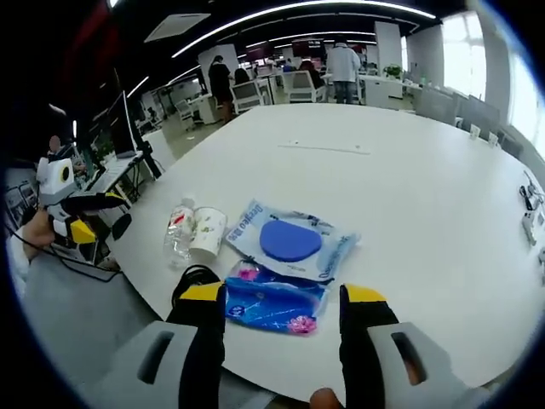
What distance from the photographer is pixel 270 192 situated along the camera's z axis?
16.19 inches

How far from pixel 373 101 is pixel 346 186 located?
2910 mm

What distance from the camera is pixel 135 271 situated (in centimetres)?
30.3

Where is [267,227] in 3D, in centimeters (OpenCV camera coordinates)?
(-2.2, 3.5, 32.1)

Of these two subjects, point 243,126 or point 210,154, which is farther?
point 243,126

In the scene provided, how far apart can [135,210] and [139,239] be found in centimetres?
18.2

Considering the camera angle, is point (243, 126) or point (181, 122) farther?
point (181, 122)

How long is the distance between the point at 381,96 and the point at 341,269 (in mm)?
3112

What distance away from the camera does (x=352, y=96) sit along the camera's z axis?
2.22 meters

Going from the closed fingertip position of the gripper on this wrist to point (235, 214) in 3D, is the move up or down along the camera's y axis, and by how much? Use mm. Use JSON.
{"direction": "up", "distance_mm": 41}

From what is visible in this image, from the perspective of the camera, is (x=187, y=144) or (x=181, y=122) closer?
(x=187, y=144)

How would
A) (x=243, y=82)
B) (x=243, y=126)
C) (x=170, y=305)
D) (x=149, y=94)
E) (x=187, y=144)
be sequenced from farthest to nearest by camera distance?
(x=149, y=94)
(x=187, y=144)
(x=243, y=82)
(x=243, y=126)
(x=170, y=305)

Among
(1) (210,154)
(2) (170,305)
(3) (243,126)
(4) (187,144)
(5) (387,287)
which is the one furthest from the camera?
(4) (187,144)

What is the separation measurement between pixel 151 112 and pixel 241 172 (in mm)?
5970

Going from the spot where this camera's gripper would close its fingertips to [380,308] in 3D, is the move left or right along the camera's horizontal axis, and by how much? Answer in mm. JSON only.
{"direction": "right", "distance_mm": 40}

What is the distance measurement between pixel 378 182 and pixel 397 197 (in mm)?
60

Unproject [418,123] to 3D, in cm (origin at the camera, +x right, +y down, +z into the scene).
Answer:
(68.6, -41.8, 61.6)

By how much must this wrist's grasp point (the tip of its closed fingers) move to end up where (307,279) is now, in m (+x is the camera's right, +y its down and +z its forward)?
(0.025, 0.039, 0.091)

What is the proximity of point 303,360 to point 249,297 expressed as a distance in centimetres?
11.6

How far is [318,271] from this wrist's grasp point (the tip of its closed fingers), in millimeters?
112

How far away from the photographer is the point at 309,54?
2.35 metres

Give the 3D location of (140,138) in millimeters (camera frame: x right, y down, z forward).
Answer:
(-603, -299, 561)

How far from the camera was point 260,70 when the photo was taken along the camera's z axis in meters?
2.85

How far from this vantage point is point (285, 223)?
1.047 ft

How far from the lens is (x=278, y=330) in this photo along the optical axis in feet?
0.65

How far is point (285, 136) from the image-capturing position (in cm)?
62.2

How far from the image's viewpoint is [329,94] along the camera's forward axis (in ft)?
8.28
